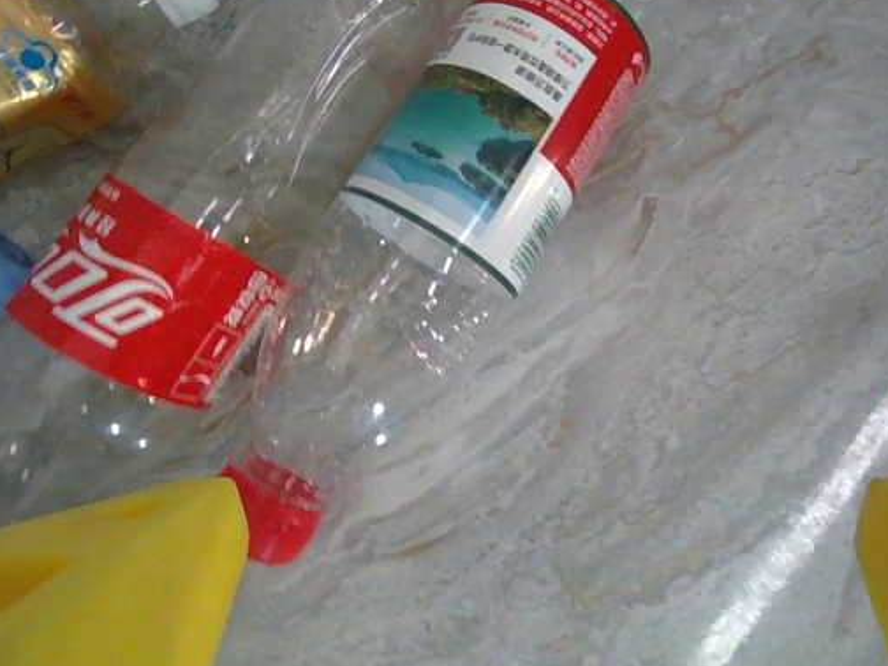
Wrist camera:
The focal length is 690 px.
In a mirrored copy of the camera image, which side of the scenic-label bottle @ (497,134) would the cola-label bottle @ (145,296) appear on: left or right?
right
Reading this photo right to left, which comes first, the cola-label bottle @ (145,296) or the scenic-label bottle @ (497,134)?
the scenic-label bottle
